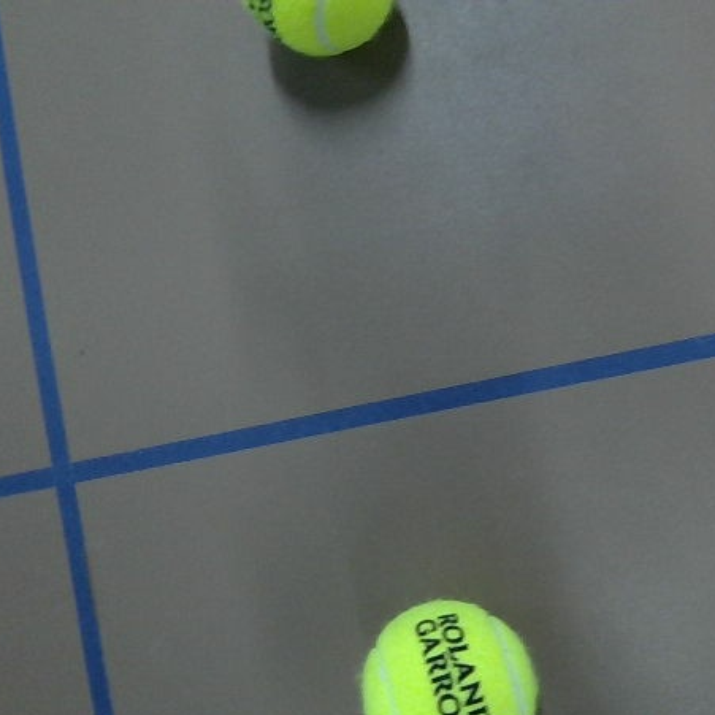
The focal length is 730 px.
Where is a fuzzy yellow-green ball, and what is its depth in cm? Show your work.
Position in the image: (447, 680)
Endpoints: (362, 680), (535, 680)
Apparent span = 535 - 362 = 173 px
True span ≈ 6.8 cm
Depth = focal length × true span / apparent span = 730 × 6.8 / 173 = 28.7 cm
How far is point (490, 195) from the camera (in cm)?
34.3
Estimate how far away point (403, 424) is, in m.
0.344
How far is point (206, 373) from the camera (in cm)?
35.6
